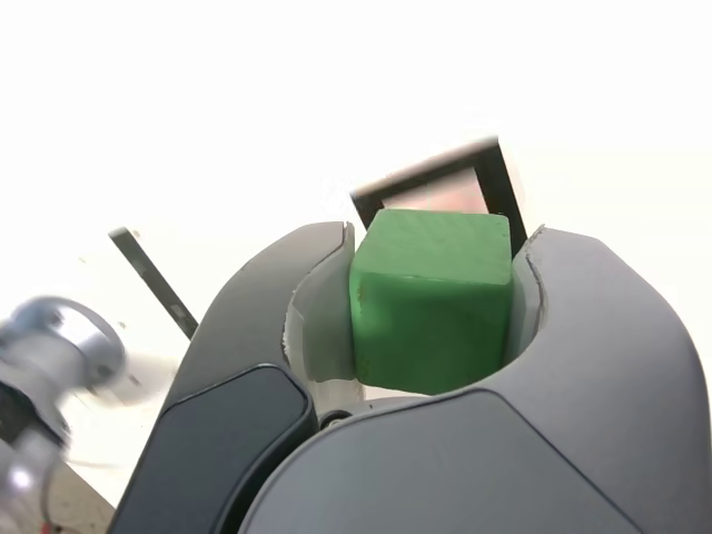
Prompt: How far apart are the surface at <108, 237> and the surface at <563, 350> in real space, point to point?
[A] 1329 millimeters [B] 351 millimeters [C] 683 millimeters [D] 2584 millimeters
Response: B

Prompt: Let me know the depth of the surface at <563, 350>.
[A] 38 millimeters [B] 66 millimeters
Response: B

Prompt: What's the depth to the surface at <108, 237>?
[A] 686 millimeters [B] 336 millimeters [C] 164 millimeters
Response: B

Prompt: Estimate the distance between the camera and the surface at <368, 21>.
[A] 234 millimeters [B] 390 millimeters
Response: A

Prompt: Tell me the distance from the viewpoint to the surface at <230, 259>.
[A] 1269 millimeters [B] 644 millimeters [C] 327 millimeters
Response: C

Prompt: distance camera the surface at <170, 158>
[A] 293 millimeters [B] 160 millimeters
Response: A

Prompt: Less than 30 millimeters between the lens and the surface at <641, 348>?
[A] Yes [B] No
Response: B

